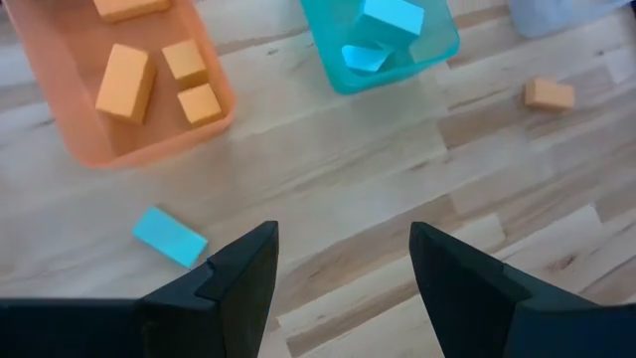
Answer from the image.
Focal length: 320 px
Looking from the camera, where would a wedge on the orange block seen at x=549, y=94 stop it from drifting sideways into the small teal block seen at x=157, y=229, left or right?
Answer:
left
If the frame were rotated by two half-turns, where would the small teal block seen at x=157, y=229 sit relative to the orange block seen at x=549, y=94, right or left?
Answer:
left
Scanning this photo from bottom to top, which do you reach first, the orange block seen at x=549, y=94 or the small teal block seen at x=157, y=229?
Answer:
the small teal block
